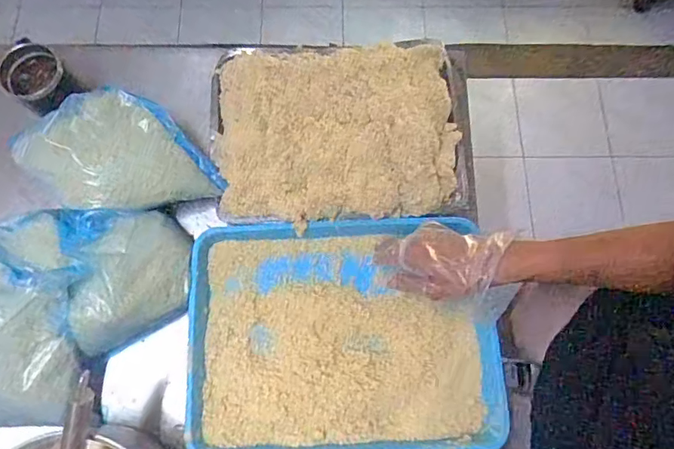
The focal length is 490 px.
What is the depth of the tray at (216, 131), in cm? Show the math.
Edges: (208, 131), (471, 131)
True size ≈ 39.7 cm
Size in pixels = 471 - 208 = 263 px
Depth = focal length * true size / size in pixels = 490 * 39.7 / 263 = 74.0 cm
